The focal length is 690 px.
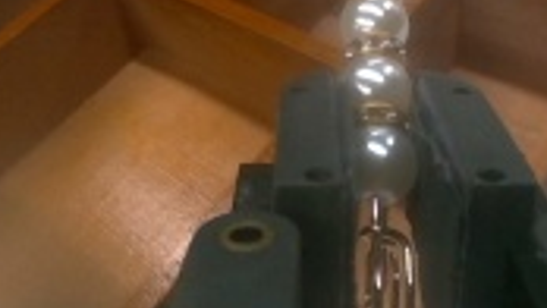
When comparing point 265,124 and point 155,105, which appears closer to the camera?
point 265,124

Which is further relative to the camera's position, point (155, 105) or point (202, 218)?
point (155, 105)

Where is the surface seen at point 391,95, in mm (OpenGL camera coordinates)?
(15, 7, -85)

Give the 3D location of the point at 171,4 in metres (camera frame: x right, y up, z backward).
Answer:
(-0.038, 0.057, -0.257)

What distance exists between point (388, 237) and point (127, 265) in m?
0.17

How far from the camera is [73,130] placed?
29.0 cm

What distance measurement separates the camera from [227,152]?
10.36 inches

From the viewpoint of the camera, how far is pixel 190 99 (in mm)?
284

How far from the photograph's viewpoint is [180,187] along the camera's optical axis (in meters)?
0.26

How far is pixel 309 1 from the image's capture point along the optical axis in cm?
27.6

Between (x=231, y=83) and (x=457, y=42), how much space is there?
8.8cm

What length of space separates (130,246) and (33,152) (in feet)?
0.23

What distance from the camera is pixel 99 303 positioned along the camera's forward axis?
0.787 ft

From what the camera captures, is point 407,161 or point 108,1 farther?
point 108,1

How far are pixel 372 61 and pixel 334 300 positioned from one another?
0.100 feet

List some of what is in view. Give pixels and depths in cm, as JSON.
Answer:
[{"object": "pearl pin", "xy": [375, 89], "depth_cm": 8.5}]

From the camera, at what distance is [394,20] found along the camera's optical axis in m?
0.09

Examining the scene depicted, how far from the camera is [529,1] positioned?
0.718ft
